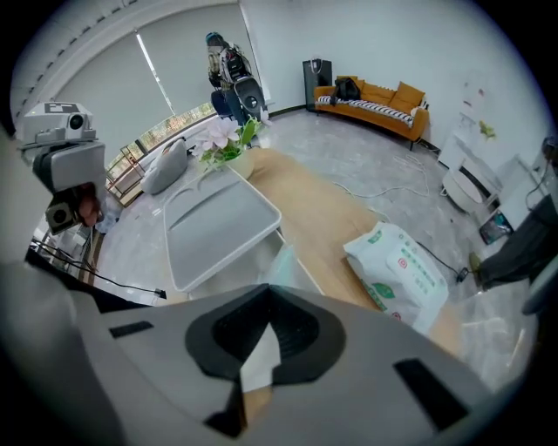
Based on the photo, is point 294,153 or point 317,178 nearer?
point 317,178

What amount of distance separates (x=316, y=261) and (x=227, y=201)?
0.20 metres

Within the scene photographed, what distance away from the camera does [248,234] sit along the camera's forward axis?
193 millimetres

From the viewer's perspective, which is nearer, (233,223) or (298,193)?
(233,223)

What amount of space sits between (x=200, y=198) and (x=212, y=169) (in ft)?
0.35

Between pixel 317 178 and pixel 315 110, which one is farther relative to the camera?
pixel 315 110

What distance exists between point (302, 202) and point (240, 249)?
200mm

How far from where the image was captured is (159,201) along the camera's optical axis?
4.593 ft

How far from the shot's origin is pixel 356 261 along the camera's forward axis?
0.622ft

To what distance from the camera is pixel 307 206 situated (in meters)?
0.31

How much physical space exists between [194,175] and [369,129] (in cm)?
255.1

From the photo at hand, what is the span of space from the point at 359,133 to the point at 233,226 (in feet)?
6.86

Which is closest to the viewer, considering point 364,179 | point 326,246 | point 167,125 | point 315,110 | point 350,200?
point 326,246

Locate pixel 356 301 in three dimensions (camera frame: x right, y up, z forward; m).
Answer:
(0.138, -0.133, 0.180)

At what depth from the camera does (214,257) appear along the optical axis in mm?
182

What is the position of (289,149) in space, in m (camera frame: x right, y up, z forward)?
(0.187, 0.842, 1.397)

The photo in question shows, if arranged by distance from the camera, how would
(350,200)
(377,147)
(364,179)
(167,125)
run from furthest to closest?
(167,125), (377,147), (364,179), (350,200)

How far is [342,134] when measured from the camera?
1433 mm

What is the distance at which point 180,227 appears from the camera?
23.1cm

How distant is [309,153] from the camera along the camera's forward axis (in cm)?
127.2

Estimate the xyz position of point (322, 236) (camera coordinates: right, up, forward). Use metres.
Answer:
(0.099, -0.029, 0.259)

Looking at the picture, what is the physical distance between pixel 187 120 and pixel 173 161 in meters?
1.14

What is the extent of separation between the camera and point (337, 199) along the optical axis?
0.30 m
